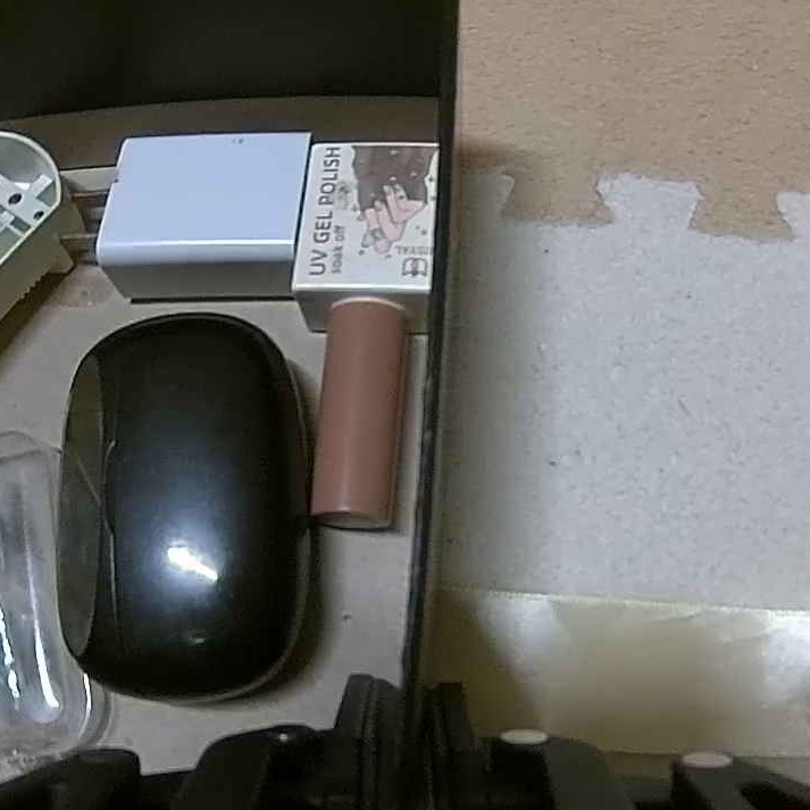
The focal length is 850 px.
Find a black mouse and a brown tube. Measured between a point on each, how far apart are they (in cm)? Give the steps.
Black mouse: pixel (182, 467), depth ≈ 15.1 cm
Brown tube: pixel (365, 339), depth ≈ 16.8 cm
Offset in the image plane ≈ 4.2 cm
Depth offset = 16.8 − 15.1 = 1.7 cm
Straight-line distance = √(offset in the image plane² + depth offset²) = √(4.2² + 1.7²) = 4.5 cm
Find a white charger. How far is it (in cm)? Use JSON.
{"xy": [201, 216], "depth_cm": 17.2}
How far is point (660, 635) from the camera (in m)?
0.17
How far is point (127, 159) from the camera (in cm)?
17.7
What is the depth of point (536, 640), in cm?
16.8
